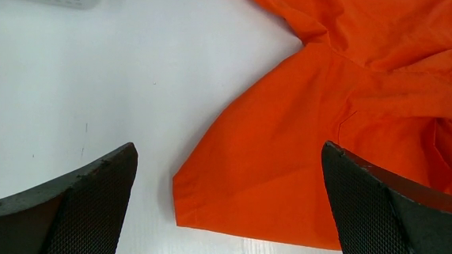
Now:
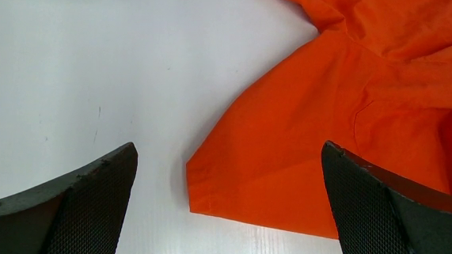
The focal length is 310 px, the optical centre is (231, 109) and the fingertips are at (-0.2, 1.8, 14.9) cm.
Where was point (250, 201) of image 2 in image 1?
[237, 213]
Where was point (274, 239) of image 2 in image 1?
[260, 250]
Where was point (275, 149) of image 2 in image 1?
[262, 160]
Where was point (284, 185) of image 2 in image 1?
[271, 197]
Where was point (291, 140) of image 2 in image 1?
[277, 151]
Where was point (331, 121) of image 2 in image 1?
[316, 132]
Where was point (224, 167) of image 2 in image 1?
[210, 180]
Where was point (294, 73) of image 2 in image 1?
[278, 86]
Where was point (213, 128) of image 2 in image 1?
[199, 142]
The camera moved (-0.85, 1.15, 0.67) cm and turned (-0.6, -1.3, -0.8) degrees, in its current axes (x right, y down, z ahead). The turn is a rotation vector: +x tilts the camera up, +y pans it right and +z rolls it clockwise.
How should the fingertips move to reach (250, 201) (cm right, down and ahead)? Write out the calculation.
In image 1: (237, 213)
Lens distortion: small
Without the rotation = (237, 213) rotated by (0.6, 1.3, 0.8) degrees = (243, 210)
Disparity in y = 210 - 201 = 9 px, too small to triangulate
Depth by eye ~ 32.3 cm
Right of the camera = (x - centre x) * depth / focal length = (250 - 231) * 32.3 / 310 = 2.0 cm
Down from the camera = (y - centre y) * depth / focal length = (201 - 109) * 32.3 / 310 = 9.6 cm
From the fingertips = (right, down, depth) - fingertips = (2.0, 9.6, 32.3) - (-0.2, 1.8, 14.9) = (2.2, 7.8, 17.4) cm
Between the fingers? no
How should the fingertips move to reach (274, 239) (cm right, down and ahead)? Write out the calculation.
In image 1: (260, 250)
Lens distortion: small
Without the rotation = (260, 250) rotated by (0.6, 1.3, 0.8) degrees = (265, 247)
Disparity in x = 265 - 274 = -9 px, too small to triangulate
Depth by eye ~ 33.5 cm
Right of the camera = (x - centre x) * depth / focal length = (274 - 231) * 33.5 / 310 = 4.6 cm
Down from the camera = (y - centre y) * depth / focal length = (239 - 109) * 33.5 / 310 = 14.0 cm
From the fingertips = (right, down, depth) - fingertips = (4.6, 14.0, 33.5) - (-0.2, 1.8, 14.9) = (4.8, 12.2, 18.6) cm
Between the fingers? no
